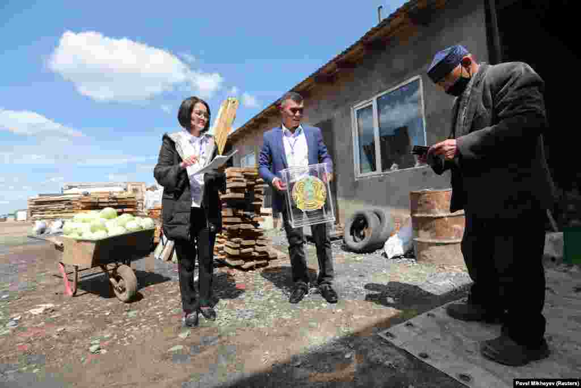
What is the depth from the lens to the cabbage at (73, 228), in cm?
384.8
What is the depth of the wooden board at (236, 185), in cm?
484.8
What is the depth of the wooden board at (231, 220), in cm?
489.5
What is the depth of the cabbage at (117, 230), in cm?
378.5
